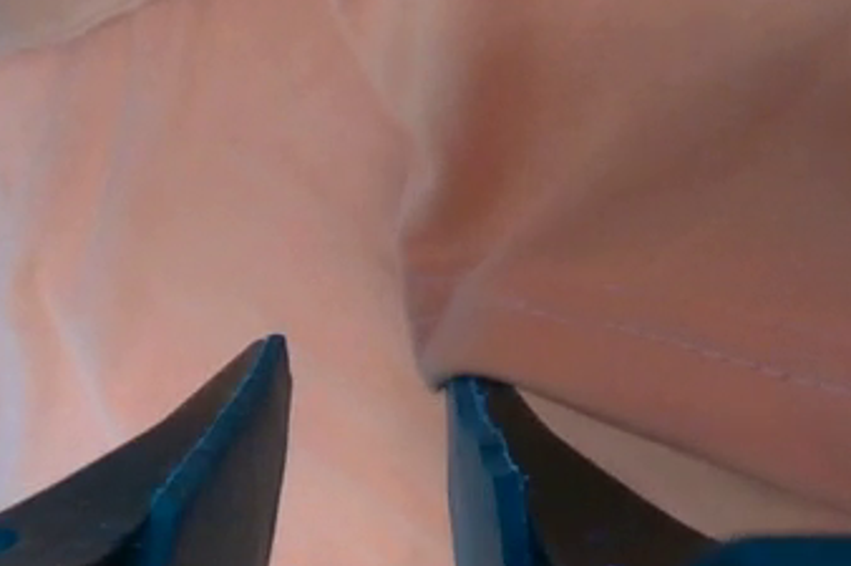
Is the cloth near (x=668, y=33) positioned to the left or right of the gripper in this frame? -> right
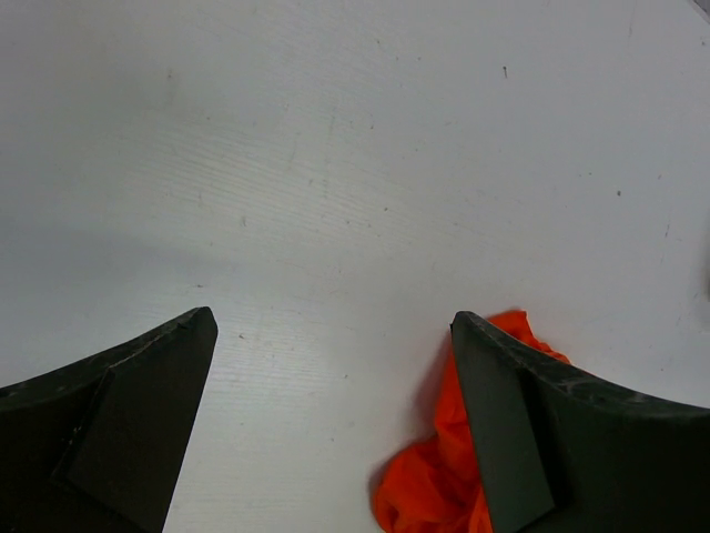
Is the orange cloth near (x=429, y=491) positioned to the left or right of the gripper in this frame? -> right
